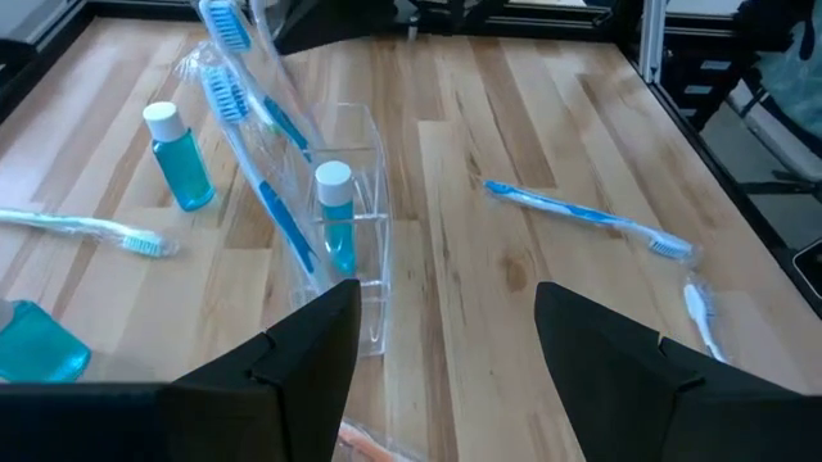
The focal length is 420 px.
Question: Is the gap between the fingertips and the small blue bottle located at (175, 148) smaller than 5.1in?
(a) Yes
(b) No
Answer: b

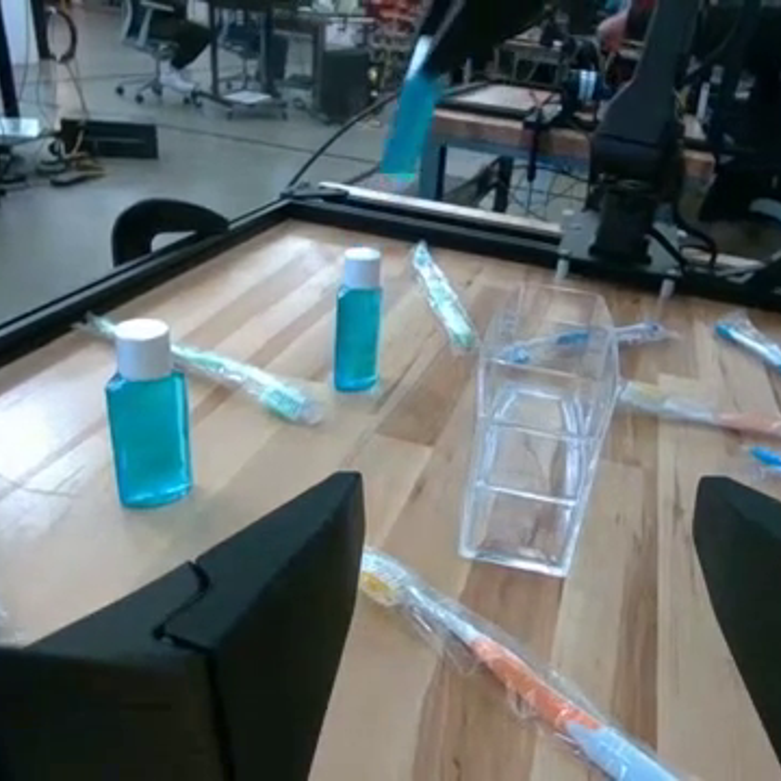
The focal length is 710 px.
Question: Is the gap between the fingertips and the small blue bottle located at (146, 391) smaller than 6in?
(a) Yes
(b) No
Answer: b

